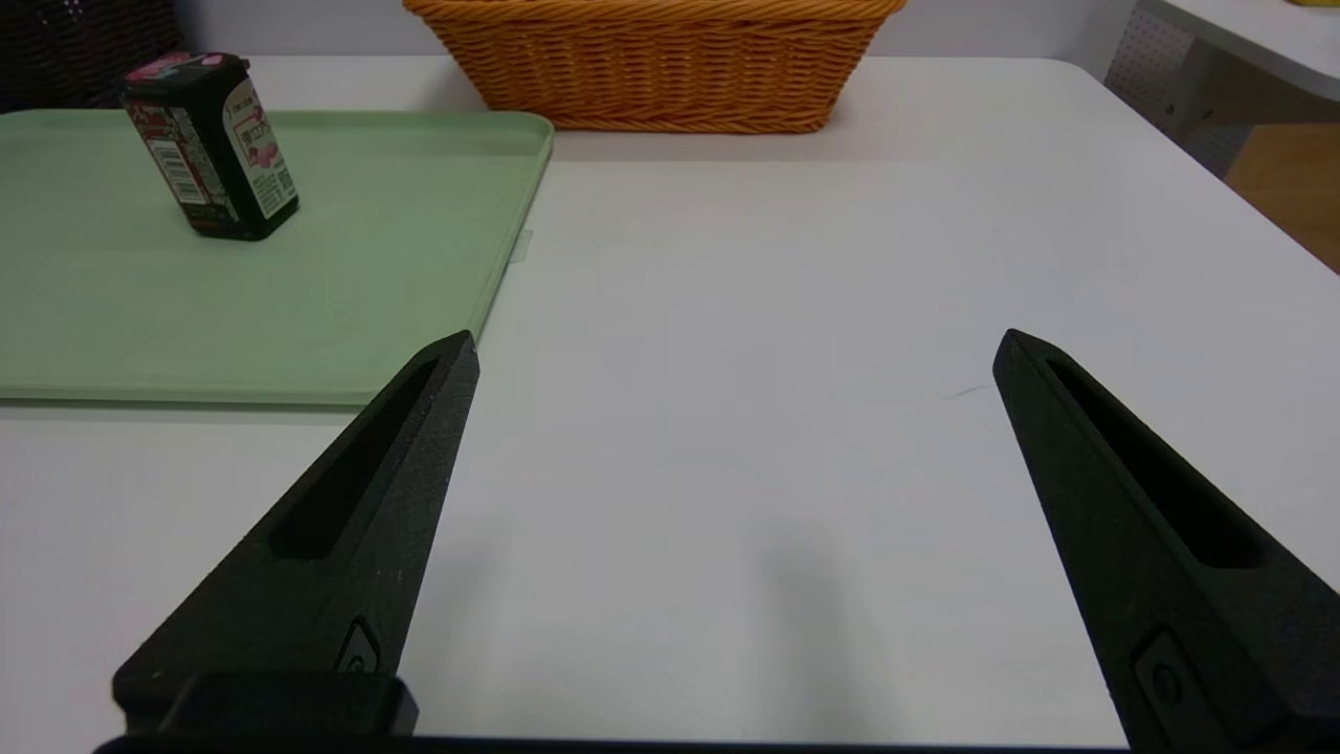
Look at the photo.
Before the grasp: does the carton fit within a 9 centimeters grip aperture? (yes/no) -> Yes.
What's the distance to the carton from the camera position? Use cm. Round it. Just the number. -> 31
